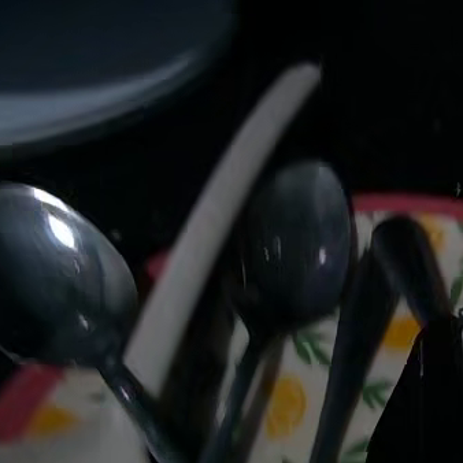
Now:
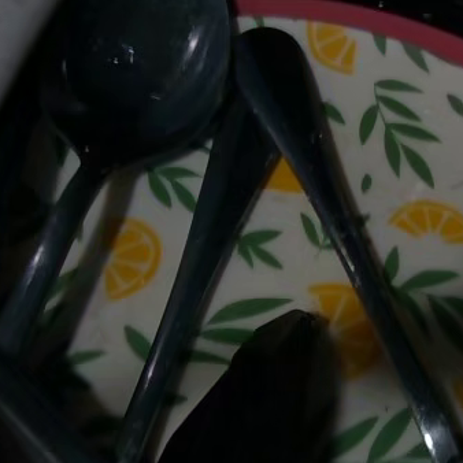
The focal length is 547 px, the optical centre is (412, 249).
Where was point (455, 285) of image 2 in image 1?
out of view
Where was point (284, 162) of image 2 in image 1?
[393, 326]
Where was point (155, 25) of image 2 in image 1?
[298, 226]
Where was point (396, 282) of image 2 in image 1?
out of view
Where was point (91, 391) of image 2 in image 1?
out of view
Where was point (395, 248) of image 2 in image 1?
out of view
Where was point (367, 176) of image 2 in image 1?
hidden
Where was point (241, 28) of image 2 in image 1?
[356, 220]
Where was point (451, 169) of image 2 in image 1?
out of view
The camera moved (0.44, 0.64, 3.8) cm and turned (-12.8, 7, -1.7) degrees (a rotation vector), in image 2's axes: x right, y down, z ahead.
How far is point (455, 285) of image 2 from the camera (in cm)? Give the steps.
Match in image 1: out of view, so can't triangulate
Depth ≈ 12.6 cm
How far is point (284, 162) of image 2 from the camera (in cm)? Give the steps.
Match in image 1: (393, 326)
Lens distortion: small
Without the rotation = (393, 326) rotated by (12.8, -7, 1.7) degrees = (325, 202)
Disparity in x = 325 − 284 = 41 px
Pixels from centre = 325 − 412 = -87 px
Depth = (focal length × move right − pixels from centre × move ahead) / disparity = (547 × 0.44 − (-87) × 3.8) / 41 = (240.68 − (-330.6)) / 41 = 571.28 / 41 = 13.9 cm
